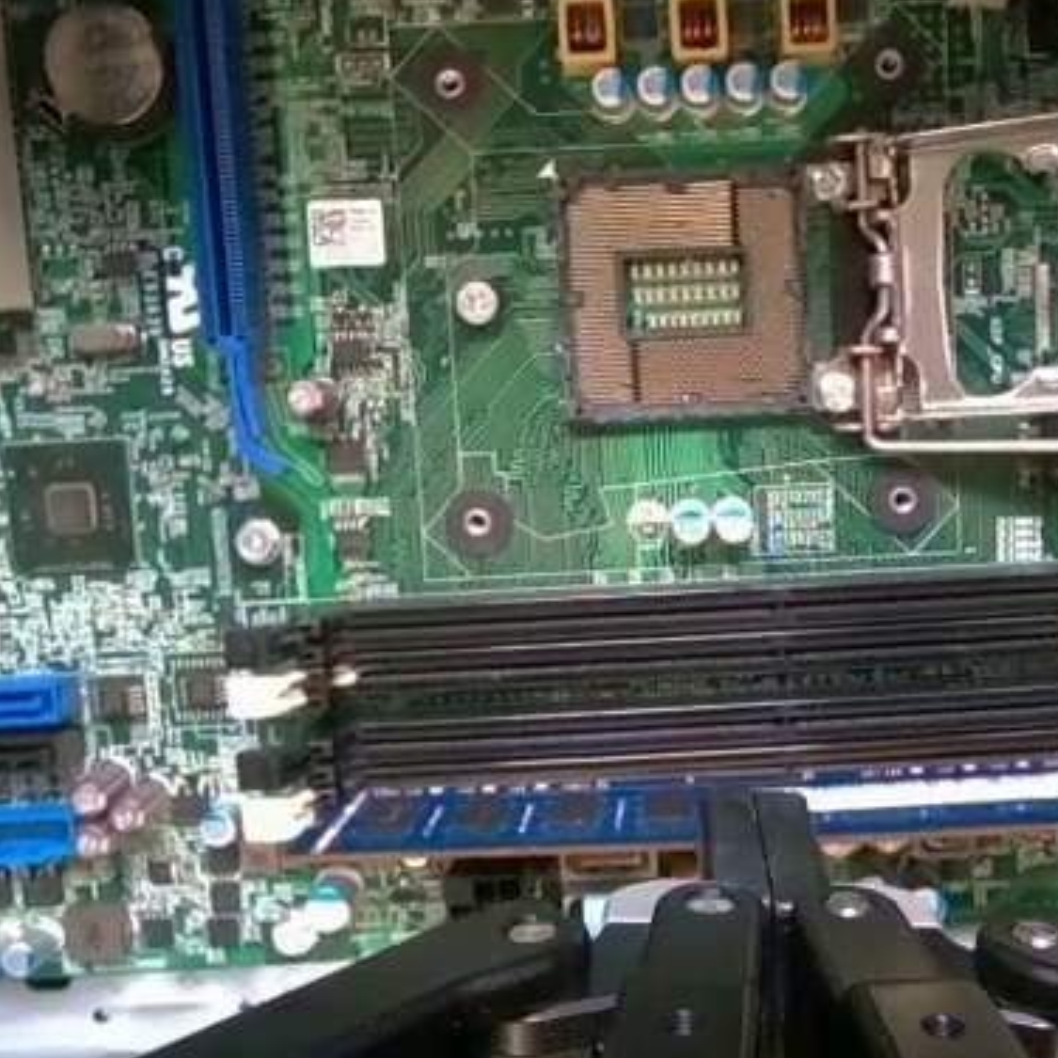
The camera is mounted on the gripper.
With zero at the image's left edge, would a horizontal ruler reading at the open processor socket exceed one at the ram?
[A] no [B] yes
B

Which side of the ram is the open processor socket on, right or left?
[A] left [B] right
B

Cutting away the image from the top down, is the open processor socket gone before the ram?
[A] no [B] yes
B

